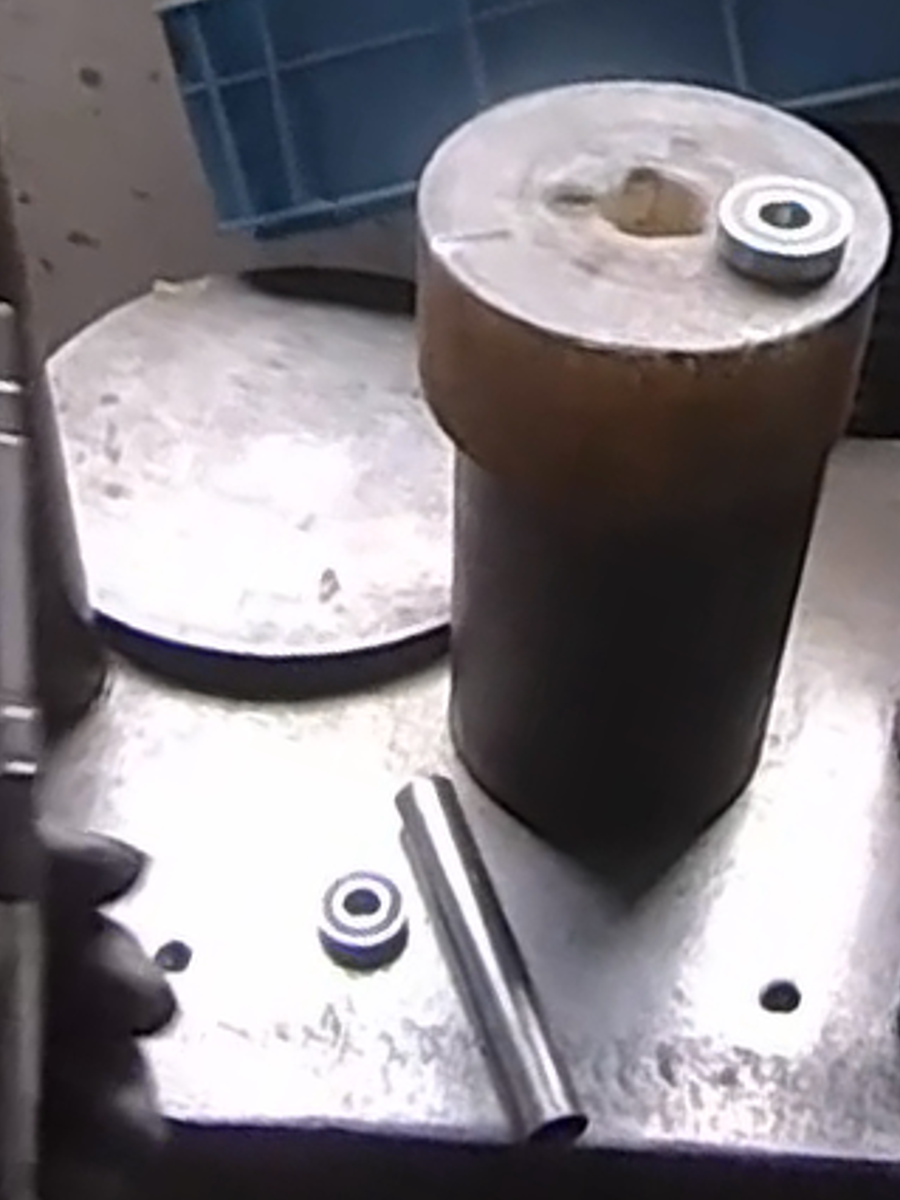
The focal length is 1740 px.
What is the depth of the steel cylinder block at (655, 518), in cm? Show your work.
Opposite edges: (640, 83), (640, 861)
Actual size ≈ 28.4 cm
Apparent size = 861 - 83 = 778 px
Distance = focal length * actual size / apparent size = 1740 * 28.4 / 778 = 63.5 cm
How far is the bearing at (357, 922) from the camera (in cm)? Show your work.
Opposite edges: (362, 871), (362, 974)
Actual size ≈ 3.8 cm
Apparent size = 974 - 871 = 103 px
Distance = focal length * actual size / apparent size = 1740 * 3.8 / 103 = 64.2 cm
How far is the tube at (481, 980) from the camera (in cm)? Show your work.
Opposite edges: (413, 778), (556, 1141)
Actual size ≈ 14.3 cm
Apparent size = sqrt((556 - 413)^2 + (1141 - 778)^2) = 390 px
Distance = focal length * actual size / apparent size = 1740 * 14.3 / 390 = 63.8 cm
